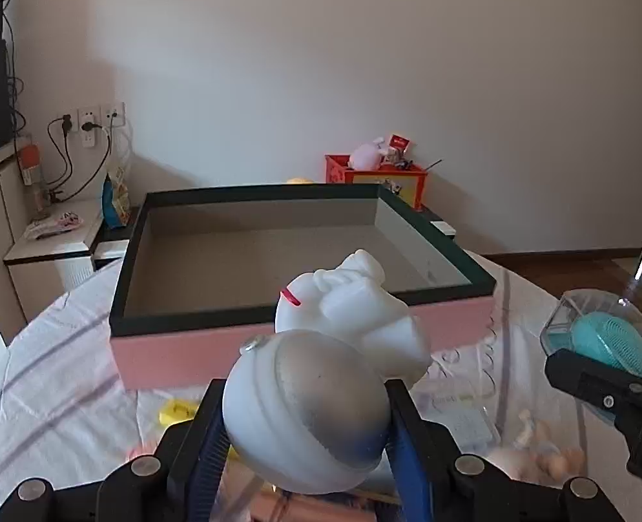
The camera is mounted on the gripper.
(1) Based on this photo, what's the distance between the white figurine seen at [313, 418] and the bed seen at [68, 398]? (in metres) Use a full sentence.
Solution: The distance from the white figurine seen at [313, 418] to the bed seen at [68, 398] is 0.221 m.
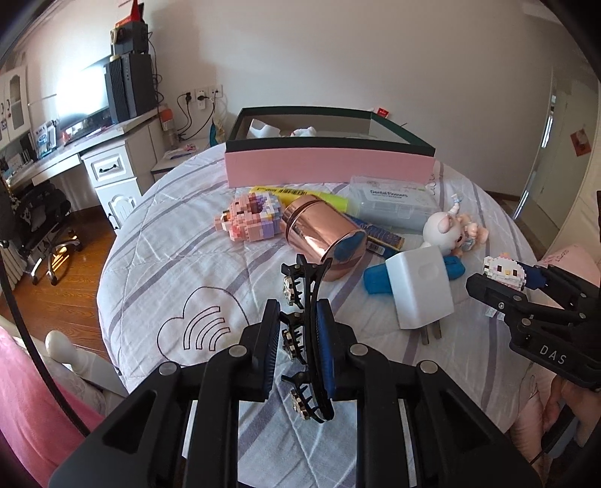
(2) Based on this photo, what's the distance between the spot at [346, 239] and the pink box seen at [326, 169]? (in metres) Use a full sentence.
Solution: The distance from the spot at [346, 239] to the pink box seen at [326, 169] is 0.148 m.
